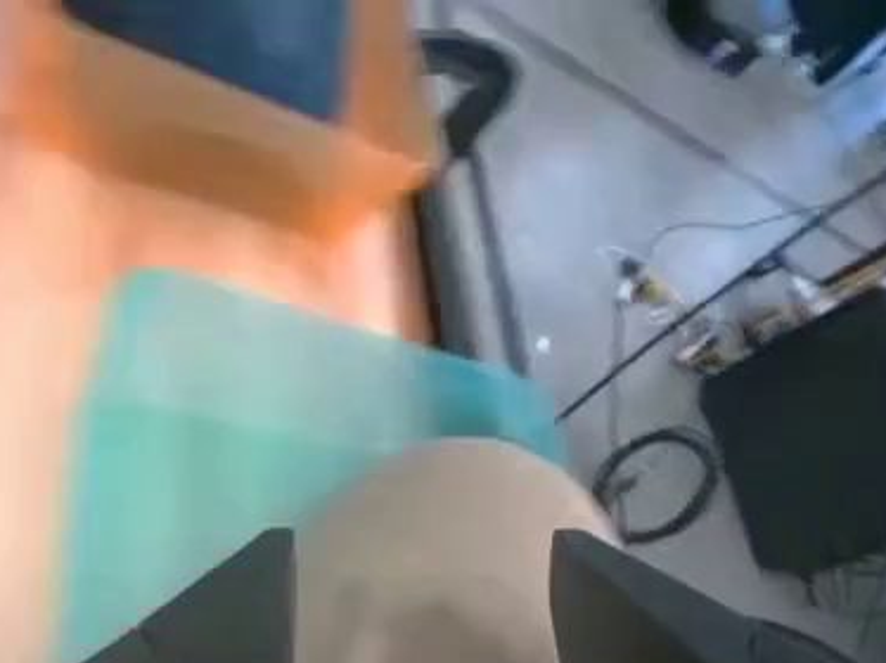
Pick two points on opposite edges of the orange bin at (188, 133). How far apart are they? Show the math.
Actual size ≈ 16.6 cm
Edge pixels: (73, 125), (431, 117)
Apparent size = √((431 - 73)² + (125 - 117)²) = 358 px
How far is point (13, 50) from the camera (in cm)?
33.1
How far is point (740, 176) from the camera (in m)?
3.411
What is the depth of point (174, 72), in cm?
29.0
